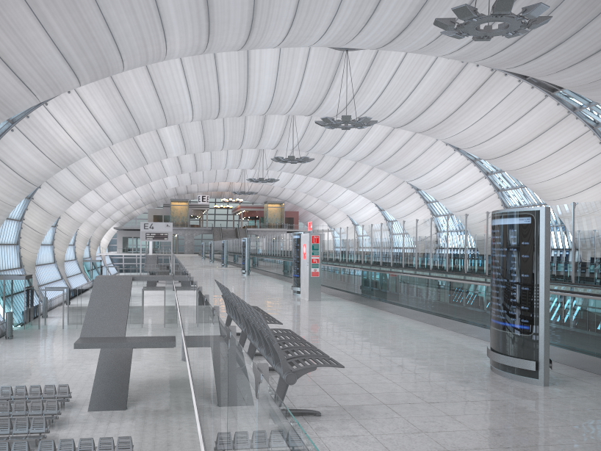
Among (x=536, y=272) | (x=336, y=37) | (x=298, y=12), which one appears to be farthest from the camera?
(x=336, y=37)

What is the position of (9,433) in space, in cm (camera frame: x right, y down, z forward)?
(-920, 655, 2023)

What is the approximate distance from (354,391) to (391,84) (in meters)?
41.7

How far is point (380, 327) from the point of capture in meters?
11.7

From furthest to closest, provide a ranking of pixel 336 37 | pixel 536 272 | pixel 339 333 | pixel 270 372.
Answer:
pixel 336 37 → pixel 339 333 → pixel 270 372 → pixel 536 272

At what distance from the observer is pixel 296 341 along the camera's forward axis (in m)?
6.69

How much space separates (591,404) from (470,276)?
7.66m

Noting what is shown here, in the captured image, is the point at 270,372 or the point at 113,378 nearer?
the point at 270,372

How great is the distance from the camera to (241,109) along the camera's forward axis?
48.4m

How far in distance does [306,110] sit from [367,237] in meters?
30.3

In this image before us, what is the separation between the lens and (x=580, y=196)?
52.3m

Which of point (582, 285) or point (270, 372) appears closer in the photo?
point (270, 372)

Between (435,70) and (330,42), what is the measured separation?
13.5m

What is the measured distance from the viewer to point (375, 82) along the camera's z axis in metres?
46.0

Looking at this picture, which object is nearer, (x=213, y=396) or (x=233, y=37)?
(x=213, y=396)

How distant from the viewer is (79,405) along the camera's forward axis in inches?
1015

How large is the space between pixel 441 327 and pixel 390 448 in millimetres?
7375

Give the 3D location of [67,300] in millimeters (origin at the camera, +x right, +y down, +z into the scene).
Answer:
(-17816, 5713, 49454)

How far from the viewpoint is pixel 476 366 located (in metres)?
7.95

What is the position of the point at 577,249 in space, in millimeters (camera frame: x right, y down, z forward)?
(4469, 388, 10606)

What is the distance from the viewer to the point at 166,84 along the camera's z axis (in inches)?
1684

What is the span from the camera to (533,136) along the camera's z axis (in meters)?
49.3

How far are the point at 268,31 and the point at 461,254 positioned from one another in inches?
762
